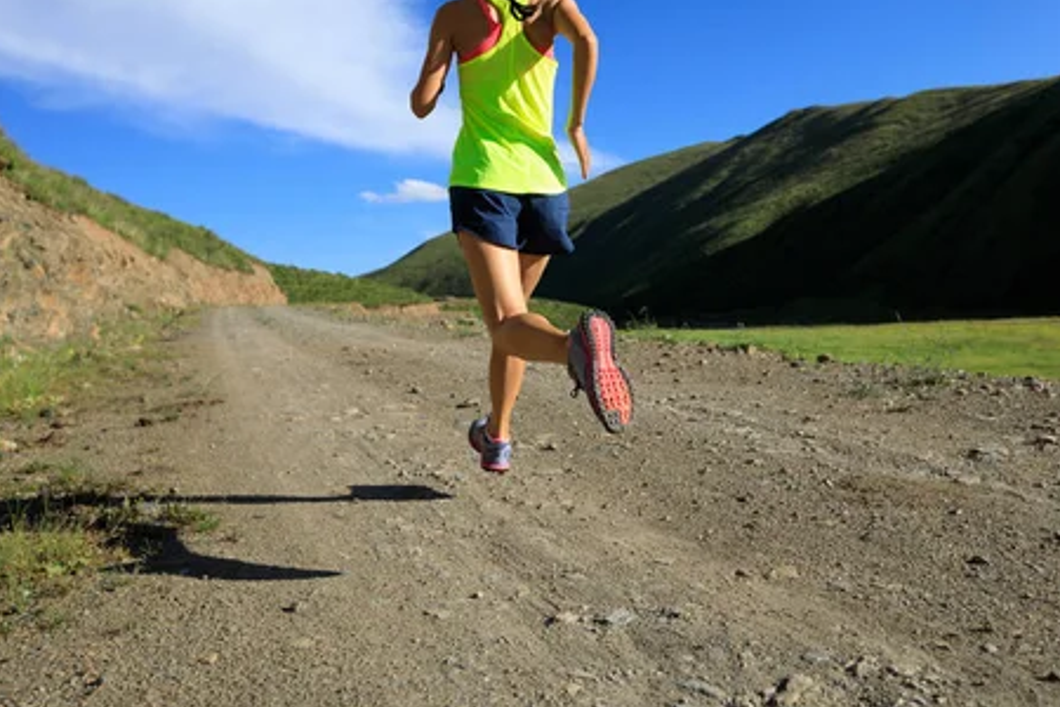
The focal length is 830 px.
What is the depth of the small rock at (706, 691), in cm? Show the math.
Edges: (680, 683), (727, 698)
True span ≈ 12.9 cm
Span in pixels = √((727 − 680)² + (698 − 683)²) = 49 px
Depth = focal length × true span / span in pixels = 830 × 12.9 / 49 = 218.5 cm
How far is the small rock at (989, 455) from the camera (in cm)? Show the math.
Edges: (966, 453), (1007, 455)
True span ≈ 23.5 cm
Span in pixels = √((1007 − 966)² + (455 − 453)²) = 41 px
Depth = focal length × true span / span in pixels = 830 × 23.5 / 41 = 475.7 cm
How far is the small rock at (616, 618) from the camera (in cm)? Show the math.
Edges: (600, 625), (634, 612)
True span ≈ 11.5 cm
Span in pixels = √((634 − 600)² + (625 − 612)²) = 36 px
Depth = focal length × true span / span in pixels = 830 × 11.5 / 36 = 265.1 cm
